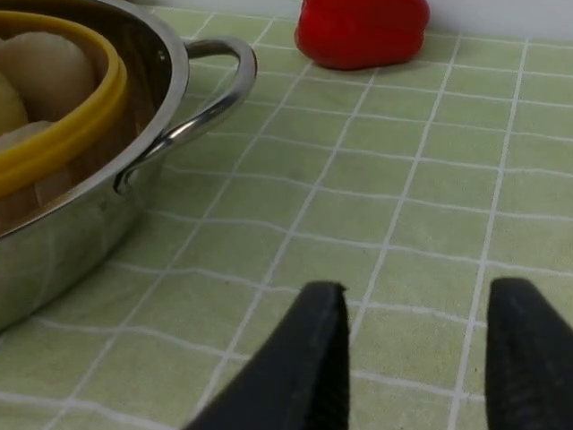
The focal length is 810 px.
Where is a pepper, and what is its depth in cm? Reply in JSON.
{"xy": [364, 12], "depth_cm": 52.8}
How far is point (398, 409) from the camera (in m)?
0.32
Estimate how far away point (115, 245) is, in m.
0.39
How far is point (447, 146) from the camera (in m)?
0.48
